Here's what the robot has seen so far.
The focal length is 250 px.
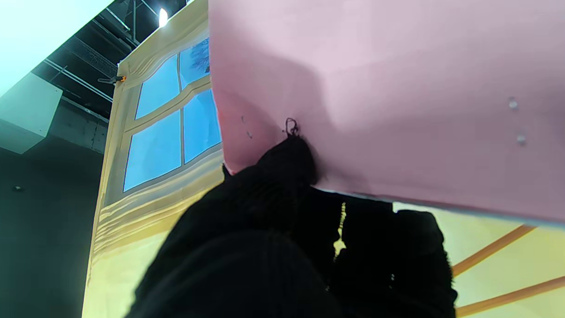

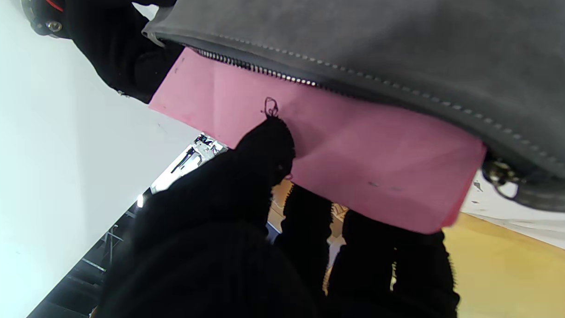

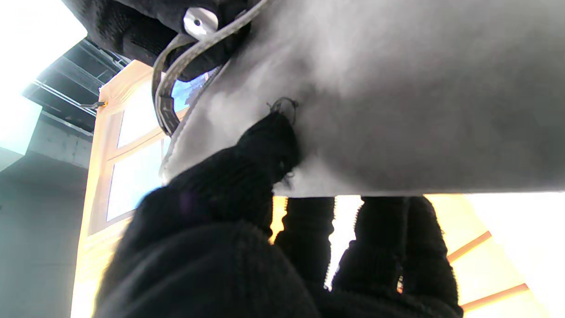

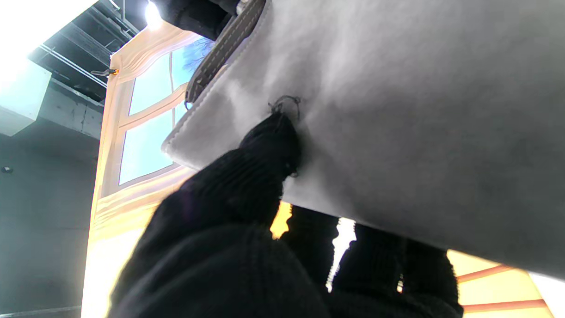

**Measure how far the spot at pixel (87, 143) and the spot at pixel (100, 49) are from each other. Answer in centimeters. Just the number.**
99

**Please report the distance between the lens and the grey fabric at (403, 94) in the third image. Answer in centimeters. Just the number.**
10

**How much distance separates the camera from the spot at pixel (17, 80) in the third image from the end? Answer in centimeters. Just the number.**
69

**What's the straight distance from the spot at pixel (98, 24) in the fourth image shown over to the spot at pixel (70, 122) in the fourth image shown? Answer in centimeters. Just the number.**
123

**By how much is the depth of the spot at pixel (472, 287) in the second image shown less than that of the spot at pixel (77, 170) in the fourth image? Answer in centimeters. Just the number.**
194

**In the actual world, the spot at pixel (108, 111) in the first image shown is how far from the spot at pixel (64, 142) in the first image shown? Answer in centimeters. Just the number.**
66

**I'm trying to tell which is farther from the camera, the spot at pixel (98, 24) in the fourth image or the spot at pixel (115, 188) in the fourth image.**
spot at pixel (98, 24) in the fourth image

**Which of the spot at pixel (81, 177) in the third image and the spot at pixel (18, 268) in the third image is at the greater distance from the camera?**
spot at pixel (81, 177) in the third image

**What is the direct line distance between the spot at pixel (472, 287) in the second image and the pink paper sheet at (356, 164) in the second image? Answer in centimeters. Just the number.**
42

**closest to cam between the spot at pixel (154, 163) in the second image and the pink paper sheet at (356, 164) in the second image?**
pink paper sheet at (356, 164) in the second image

